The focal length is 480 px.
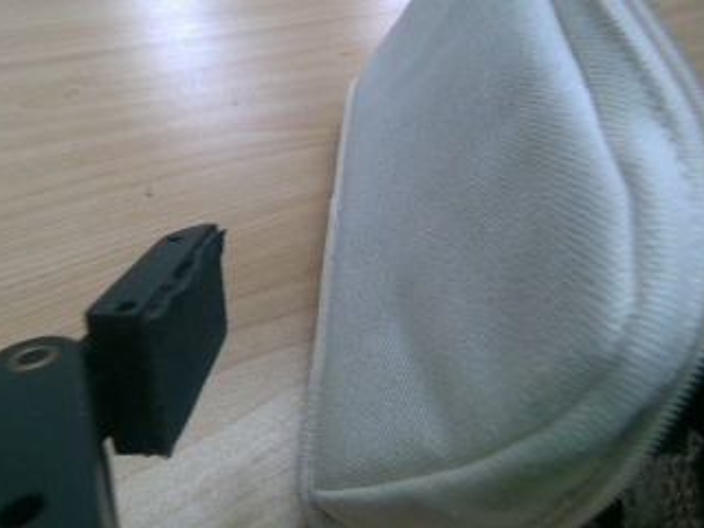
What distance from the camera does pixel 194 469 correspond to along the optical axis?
14.0 cm

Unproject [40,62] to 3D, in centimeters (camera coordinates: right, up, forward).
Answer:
(-17.1, 11.1, 26.1)

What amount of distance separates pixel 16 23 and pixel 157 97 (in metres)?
0.116

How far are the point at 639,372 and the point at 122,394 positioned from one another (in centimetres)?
7.5

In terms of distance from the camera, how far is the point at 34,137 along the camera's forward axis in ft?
0.729

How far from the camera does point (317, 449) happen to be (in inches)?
5.49

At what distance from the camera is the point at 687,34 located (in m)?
0.389

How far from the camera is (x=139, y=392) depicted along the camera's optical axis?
75 millimetres

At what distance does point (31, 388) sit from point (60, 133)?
0.205m

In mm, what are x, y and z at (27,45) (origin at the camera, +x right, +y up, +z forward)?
(-185, 125, 270)

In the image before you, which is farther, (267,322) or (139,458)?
(267,322)

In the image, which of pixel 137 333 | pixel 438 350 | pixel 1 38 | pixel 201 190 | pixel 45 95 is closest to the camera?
pixel 137 333

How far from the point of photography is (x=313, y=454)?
0.142 metres

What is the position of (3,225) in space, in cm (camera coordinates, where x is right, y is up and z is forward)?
(-13.8, 1.5, 18.8)

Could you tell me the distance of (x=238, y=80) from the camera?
272 mm

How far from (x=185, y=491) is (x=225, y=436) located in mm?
18

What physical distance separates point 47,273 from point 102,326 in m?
0.129

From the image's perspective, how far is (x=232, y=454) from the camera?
14.4 centimetres

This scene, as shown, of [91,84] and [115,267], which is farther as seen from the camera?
[91,84]

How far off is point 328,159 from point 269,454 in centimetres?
14.4

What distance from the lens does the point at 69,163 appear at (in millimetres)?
214

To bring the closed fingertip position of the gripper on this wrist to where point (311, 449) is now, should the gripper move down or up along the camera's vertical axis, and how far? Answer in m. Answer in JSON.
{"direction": "down", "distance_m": 0.054}

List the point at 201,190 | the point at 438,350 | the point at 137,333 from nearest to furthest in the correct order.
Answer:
the point at 137,333, the point at 438,350, the point at 201,190

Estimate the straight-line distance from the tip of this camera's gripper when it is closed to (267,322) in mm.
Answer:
77

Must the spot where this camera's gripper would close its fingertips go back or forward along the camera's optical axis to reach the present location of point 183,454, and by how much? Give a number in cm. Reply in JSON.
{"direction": "forward", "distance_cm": 3.1}

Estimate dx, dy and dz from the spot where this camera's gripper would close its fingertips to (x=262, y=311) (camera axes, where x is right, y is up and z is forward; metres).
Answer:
(-0.043, -0.015, 0.066)

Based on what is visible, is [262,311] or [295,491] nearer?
[295,491]
